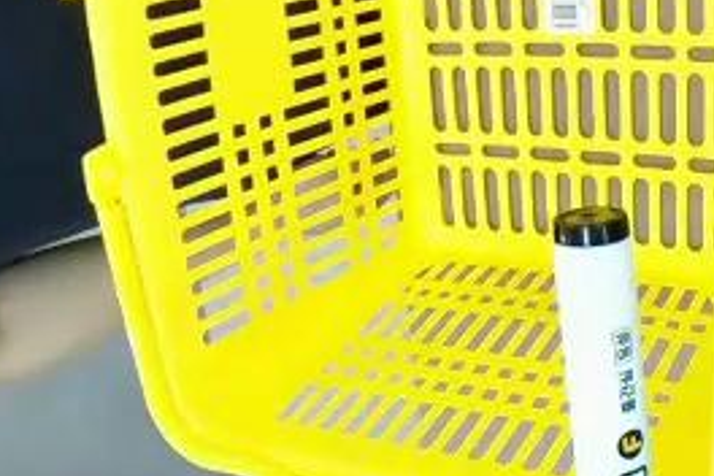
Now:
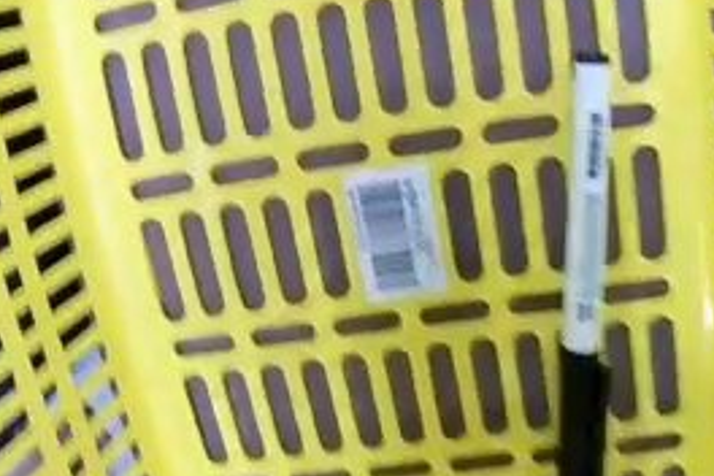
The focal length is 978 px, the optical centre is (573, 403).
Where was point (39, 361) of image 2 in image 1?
[339, 25]
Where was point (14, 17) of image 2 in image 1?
out of view
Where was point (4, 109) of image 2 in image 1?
out of view
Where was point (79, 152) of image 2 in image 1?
out of view
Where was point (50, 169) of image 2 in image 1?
out of view
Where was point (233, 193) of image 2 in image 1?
out of view
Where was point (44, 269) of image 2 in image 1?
out of view
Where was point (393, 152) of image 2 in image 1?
out of view
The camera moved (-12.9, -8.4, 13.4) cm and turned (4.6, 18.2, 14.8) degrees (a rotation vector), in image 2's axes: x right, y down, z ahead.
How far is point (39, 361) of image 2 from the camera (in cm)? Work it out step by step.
In image 1: (339, 25)
Lens distortion: too large to triangulate
Depth ≈ 24.7 cm
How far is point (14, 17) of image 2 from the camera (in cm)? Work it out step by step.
In image 1: out of view, so can't triangulate
Depth ≈ 23.2 cm
